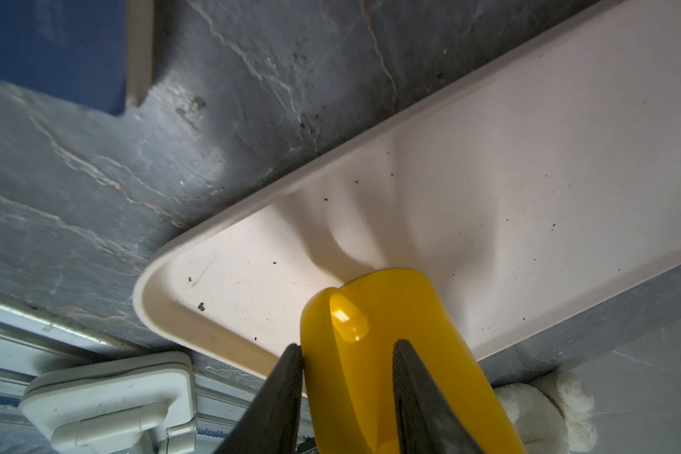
Prompt: which way in the cam pic up or down so the jaws face the tray at <539, 187>
Reply in plain English.
Response: As shown by the wrist cam, the gripper reaches the tray at <539, 187> in aim by moving up.

Prompt: Tool tip moves 40 millimetres along its heading. Still short of the tray at <539, 187> afterwards? Yes or no?
Response: yes

Prompt: Which direction and how far sideways to align the fingertips with the tray at <539, 187>? Reply in plain English.
Response: The TCP must translate sideways to align with the tray at <539, 187>, by 101 millimetres right.

